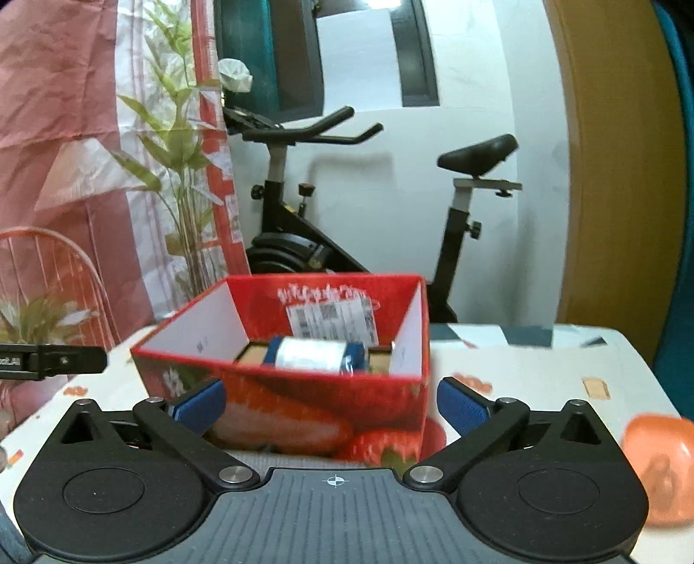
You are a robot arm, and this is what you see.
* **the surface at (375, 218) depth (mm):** 1222
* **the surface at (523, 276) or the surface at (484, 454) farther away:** surface at (523, 276)
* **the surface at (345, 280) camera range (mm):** 451
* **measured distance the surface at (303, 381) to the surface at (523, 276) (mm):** 1030
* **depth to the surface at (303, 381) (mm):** 250
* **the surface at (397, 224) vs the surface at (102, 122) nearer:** surface at (102, 122)
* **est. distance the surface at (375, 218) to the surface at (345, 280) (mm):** 840
